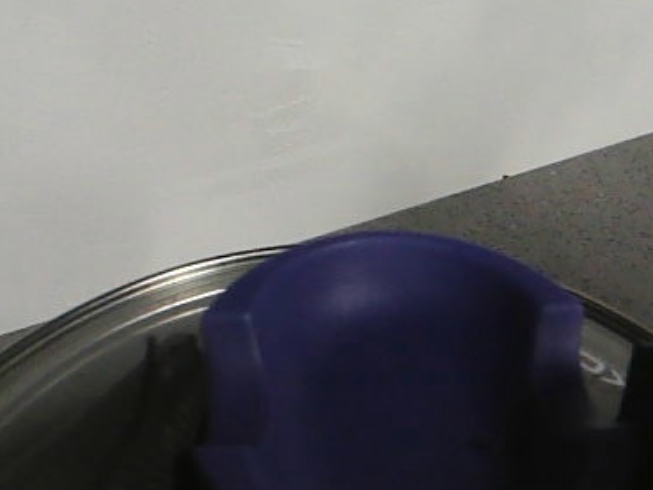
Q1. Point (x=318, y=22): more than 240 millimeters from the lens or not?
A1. Yes

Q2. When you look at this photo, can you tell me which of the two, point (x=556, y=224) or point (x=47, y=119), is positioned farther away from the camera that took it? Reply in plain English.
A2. Probably point (x=556, y=224).

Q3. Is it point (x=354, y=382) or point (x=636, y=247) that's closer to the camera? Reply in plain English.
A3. It looks like point (x=354, y=382) is nearer.

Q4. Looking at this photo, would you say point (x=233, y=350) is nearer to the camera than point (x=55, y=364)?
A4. Yes

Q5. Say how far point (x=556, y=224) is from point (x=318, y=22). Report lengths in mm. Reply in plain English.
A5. Best guess: 182 millimeters.

